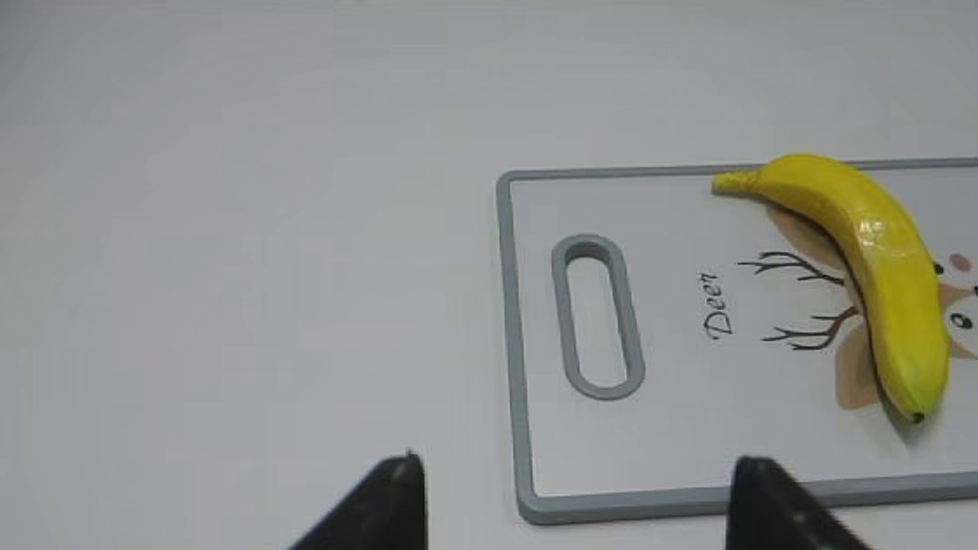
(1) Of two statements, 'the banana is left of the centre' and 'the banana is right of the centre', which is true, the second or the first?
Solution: the second
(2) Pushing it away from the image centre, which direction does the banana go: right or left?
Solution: right
